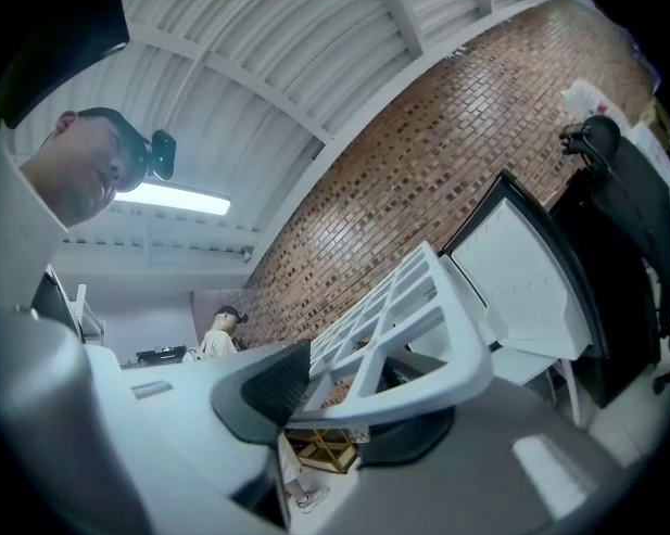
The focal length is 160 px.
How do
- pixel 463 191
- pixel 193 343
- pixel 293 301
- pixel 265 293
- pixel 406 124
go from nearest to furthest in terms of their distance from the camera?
pixel 463 191 → pixel 406 124 → pixel 293 301 → pixel 265 293 → pixel 193 343

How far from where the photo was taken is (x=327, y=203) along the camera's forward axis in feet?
4.552

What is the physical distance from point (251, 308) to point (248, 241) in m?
0.929

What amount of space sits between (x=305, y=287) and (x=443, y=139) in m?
1.631

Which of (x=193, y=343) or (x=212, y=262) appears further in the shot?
(x=193, y=343)

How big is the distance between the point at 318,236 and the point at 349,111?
1411 mm

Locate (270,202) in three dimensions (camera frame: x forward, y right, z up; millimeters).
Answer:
(1857, -788, 797)

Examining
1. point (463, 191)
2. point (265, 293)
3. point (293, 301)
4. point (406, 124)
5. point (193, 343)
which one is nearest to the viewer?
point (463, 191)

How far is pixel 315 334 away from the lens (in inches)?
57.17

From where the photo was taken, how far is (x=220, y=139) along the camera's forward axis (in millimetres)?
1007

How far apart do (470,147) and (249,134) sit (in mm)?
1742

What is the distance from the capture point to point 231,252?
6.979 feet

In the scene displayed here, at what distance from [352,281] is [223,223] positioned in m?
1.685

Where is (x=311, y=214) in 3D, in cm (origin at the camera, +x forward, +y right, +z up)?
(149.7, -22.6, 50.3)

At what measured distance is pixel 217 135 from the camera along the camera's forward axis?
37.86 inches

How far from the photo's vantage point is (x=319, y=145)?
1.549 meters

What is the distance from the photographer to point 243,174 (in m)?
1.392

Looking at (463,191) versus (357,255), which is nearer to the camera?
(463,191)

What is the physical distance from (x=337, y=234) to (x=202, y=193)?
113.6 cm

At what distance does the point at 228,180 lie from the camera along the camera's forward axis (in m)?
1.355

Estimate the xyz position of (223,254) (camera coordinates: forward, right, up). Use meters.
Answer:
(2.010, -1.542, 0.171)

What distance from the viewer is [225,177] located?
1.312 metres

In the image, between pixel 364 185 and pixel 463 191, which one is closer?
pixel 463 191
